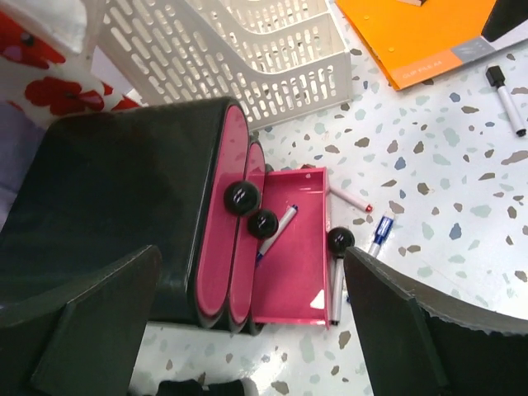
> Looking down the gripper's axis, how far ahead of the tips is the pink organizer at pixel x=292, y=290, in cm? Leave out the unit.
8.1
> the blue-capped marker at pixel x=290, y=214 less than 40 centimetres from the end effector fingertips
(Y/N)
Y
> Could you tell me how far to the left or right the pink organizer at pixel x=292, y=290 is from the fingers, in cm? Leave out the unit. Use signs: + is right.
3.4
